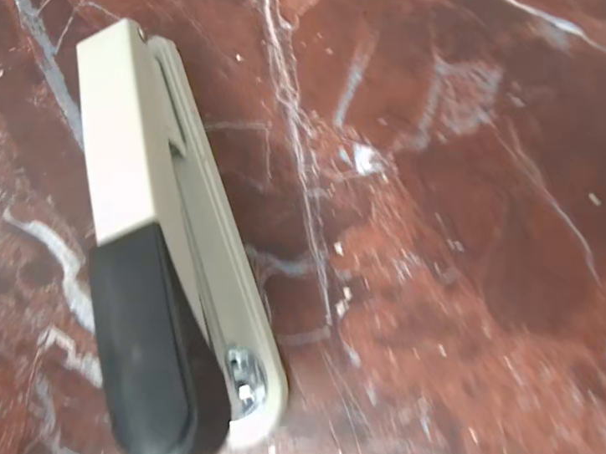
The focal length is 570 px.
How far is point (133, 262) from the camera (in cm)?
17.2
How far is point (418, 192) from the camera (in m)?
0.206
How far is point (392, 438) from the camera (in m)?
0.199
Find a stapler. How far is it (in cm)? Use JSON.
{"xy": [193, 375], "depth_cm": 15.5}
